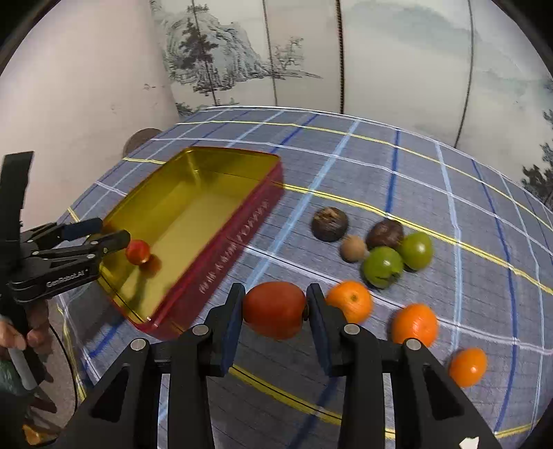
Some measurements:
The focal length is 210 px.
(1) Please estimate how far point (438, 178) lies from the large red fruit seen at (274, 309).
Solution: 14.0 inches
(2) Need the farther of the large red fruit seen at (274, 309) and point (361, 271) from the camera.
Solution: Point (361, 271)
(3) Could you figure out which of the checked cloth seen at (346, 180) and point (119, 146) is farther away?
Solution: Point (119, 146)
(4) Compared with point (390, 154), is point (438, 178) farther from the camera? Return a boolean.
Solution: False
